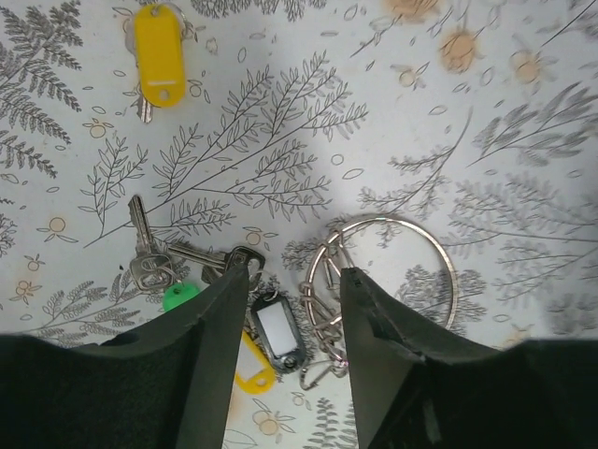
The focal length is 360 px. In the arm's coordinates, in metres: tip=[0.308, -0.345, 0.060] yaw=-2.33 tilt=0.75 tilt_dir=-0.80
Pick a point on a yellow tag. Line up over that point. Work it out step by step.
Yellow tag: pixel (160, 51)
Going straight down, the gripper lands at: (290, 251)
Error right in the picture ≈ -0.065 m
Error up in the picture ≈ 0.103 m
Picture right, in the arm's axes = (cos(yaw), sin(yaw)) = (cos(-2.33), sin(-2.33)) = (-0.688, -0.725)
Picture up, in the arm's axes = (-sin(yaw), cos(yaw)) = (0.725, -0.688)
Move = error right * picture right + error up * picture up = -0.065 * (-0.688, -0.725) + 0.103 * (0.725, -0.688) = (0.119, -0.024) m
Target = tip + move = (0.308, -0.345) + (0.119, -0.024) = (0.427, -0.369) m
Length of the move = sqrt(0.119^2 + (-0.024)^2) = 0.121 m
Lined up to begin with (within 0.02 m)? 0.121 >= 0.02, so no
